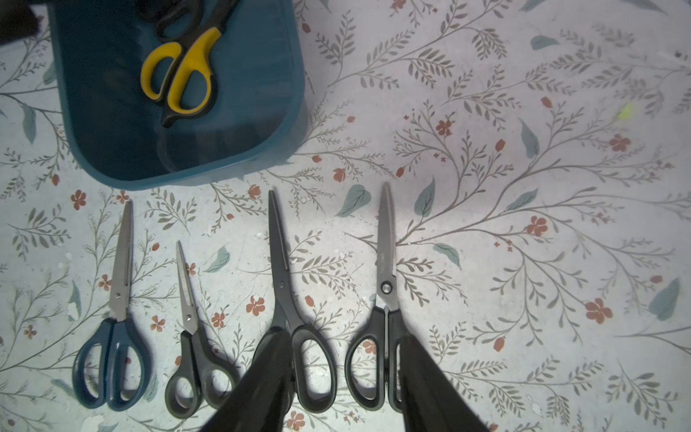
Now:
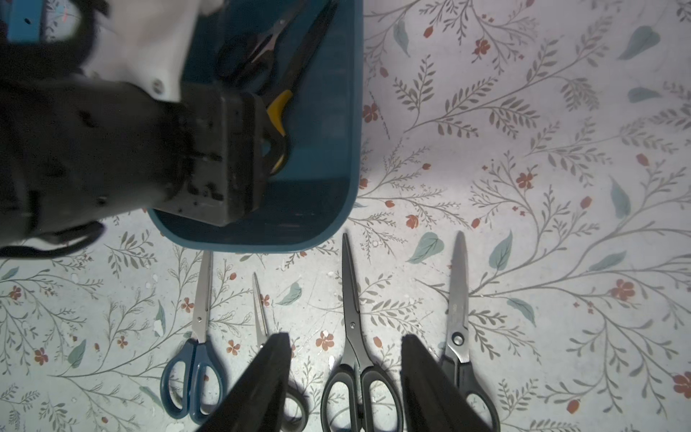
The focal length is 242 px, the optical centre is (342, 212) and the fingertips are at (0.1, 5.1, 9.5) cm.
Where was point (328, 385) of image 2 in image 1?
[257, 350]
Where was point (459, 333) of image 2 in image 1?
[387, 281]
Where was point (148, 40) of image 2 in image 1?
out of view
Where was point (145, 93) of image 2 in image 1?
out of view
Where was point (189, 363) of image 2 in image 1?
[106, 344]
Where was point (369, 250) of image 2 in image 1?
[298, 207]
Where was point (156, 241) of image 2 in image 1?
[69, 215]
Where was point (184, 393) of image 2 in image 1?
[100, 379]
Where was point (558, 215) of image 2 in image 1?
[476, 159]
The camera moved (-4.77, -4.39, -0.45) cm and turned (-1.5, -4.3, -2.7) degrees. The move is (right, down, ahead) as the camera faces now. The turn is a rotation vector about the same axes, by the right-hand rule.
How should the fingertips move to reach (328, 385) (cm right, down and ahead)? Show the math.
Same point in image 1: (257, 350)
Lens distortion: small
Without the rotation = (257, 350) rotated by (1.5, 4.3, 2.7) degrees = (272, 335)
Shift in x = 272 - 328 = -56 px
Pixels from centre = 272 - 342 = -70 px
Depth = (focal length * move right - pixels from centre * move ahead) / shift = (242 * (-4.77) - (-70) * (-0.45)) / (-56) = (-1154.34 - 31.5) / (-56) = -1185.84 / (-56) = 21.2 cm
Right of the camera ≈ -1.2 cm
Down from the camera ≈ 14.1 cm
Offset = (right, down, depth) - fingertips = (-1.2, 14.1, 21.2) - (0.1, 5.1, 9.5) = (-1.3, 9.0, 11.7) cm
Between the fingers? no
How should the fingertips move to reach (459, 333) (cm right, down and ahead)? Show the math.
Same point in image 1: (387, 281)
Lens distortion: small
Without the rotation = (387, 281) rotated by (1.5, 4.3, 2.7) degrees = (402, 278)
Shift in x = 402 - 459 = -57 px
Pixels from centre = 402 - 342 = 60 px
Depth = (focal length * move right - pixels from centre * move ahead) / shift = (242 * (-4.77) - 60 * (-0.45)) / (-57) = (-1154.34 - (-27)) / (-57) = -1127.34 / (-57) = 19.8 cm
Right of the camera ≈ 9.6 cm
Down from the camera ≈ 9.2 cm
Offset = (right, down, depth) - fingertips = (9.6, 9.2, 19.8) - (0.1, 5.1, 9.5) = (9.5, 4.1, 10.3) cm
Between the fingers? no
